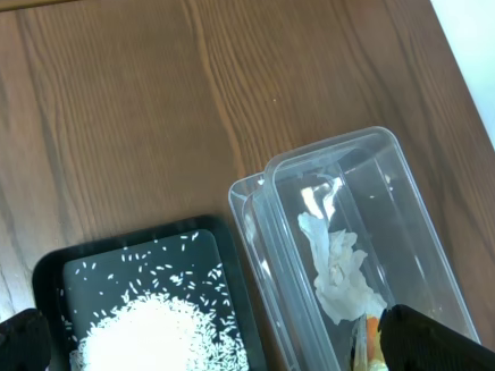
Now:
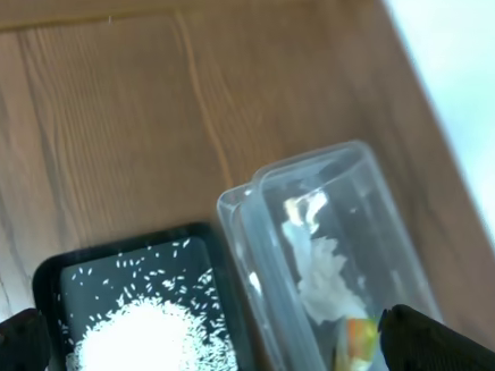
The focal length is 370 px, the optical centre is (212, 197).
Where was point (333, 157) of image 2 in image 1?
[354, 143]
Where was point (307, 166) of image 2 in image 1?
[326, 153]
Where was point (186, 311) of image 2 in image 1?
[195, 308]
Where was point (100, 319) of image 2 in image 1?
[105, 315]
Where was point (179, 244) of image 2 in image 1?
[188, 237]
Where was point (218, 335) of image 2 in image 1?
[228, 333]
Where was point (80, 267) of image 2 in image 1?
[83, 261]
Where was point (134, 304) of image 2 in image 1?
[140, 300]
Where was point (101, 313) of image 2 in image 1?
[106, 309]
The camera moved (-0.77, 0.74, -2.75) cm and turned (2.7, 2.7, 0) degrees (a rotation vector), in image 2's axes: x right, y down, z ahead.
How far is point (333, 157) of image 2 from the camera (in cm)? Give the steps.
Match in image 1: (354, 143)
Lens distortion: small
Without the rotation = (354, 143) rotated by (-2.7, -2.7, 0) degrees = (334, 161)
Disparity in y = 161 − 157 = 4 px, too small to triangulate
Depth ≈ 39.1 cm
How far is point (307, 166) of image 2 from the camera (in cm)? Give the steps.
Match in image 1: (326, 153)
Lens distortion: small
Without the rotation = (326, 153) rotated by (-2.7, -2.7, 0) degrees = (307, 171)
Disparity in y = 171 − 166 = 5 px, too small to triangulate
Depth ≈ 39.0 cm
